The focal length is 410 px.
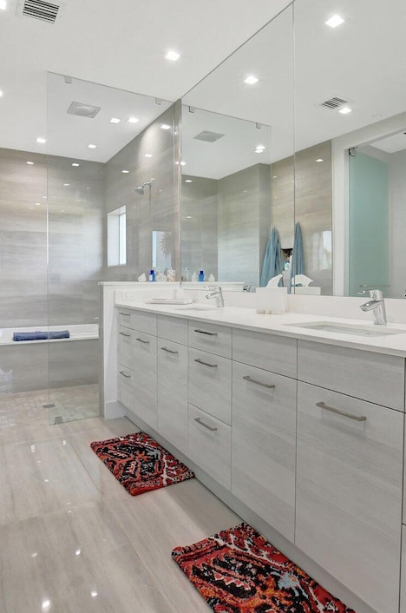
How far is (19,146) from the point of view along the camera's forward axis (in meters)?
4.65

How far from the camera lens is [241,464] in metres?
1.76

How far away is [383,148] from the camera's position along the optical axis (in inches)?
72.2

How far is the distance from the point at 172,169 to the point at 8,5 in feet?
5.46

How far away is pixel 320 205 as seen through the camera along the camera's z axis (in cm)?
217

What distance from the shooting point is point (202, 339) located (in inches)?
79.8

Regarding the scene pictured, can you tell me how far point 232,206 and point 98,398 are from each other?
182cm

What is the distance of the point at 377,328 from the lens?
1.70 m

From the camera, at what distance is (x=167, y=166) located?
3602 mm

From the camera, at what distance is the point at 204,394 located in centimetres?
202

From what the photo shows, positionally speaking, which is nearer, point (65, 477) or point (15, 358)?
point (65, 477)

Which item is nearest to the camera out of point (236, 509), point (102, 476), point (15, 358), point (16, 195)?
point (236, 509)

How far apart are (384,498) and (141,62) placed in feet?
9.70

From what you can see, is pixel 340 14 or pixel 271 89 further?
pixel 271 89

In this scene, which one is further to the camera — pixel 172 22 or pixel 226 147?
pixel 226 147

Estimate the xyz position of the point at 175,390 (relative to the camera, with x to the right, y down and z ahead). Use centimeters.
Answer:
(-16, 46, 230)

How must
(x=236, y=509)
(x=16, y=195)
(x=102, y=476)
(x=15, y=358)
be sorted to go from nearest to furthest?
(x=236, y=509), (x=102, y=476), (x=15, y=358), (x=16, y=195)

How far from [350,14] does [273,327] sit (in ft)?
5.29

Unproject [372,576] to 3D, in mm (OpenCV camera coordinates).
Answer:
(475, 754, 1205)

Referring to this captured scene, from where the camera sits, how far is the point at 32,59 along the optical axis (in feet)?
9.06

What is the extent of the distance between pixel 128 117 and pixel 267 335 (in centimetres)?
281

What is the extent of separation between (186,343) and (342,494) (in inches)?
43.2

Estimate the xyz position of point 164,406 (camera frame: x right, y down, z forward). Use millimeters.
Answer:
(-231, 587, 2449)
